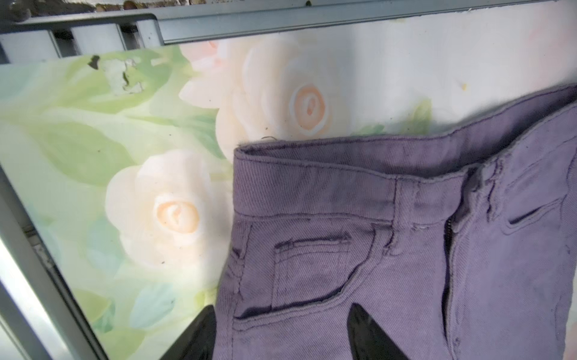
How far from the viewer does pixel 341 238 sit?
138 millimetres

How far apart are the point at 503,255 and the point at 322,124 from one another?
0.24 meters

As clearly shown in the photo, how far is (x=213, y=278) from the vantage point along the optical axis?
0.418 feet

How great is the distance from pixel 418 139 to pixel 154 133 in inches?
6.56

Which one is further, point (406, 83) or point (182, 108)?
point (406, 83)

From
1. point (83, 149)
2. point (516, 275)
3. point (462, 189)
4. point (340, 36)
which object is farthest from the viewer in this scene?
point (516, 275)

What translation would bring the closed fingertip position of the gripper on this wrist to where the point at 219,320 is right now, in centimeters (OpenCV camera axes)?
(-3.8, 2.3, 3.2)

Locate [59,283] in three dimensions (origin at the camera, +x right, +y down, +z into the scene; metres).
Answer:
(-0.120, 0.045, 0.109)

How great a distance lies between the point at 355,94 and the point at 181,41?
0.11 metres

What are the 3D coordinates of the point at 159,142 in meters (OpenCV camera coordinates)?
(-0.064, -0.024, 0.104)

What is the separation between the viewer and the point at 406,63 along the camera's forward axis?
137 millimetres

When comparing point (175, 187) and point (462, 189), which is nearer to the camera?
point (175, 187)

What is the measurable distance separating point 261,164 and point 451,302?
21.3 cm

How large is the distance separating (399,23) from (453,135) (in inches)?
3.34

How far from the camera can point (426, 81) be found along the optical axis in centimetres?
14.5

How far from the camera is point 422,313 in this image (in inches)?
6.93

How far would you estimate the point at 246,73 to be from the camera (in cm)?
11.0

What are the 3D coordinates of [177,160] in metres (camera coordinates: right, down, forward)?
(-0.056, -0.017, 0.109)

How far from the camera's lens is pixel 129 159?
10.2 centimetres

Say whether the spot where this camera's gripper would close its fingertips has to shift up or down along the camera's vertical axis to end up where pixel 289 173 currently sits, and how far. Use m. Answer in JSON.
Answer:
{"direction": "up", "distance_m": 0.061}

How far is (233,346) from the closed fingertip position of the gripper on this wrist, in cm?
6.2

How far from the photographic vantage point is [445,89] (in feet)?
0.49

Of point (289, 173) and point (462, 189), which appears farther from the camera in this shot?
point (462, 189)

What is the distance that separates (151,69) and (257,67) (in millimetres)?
52

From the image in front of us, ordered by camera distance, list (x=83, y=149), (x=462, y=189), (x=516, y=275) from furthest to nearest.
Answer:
(x=516, y=275) > (x=462, y=189) > (x=83, y=149)

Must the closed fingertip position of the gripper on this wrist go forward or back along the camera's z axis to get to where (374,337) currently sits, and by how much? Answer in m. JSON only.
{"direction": "back", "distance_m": 0.024}

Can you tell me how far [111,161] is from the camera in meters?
0.10
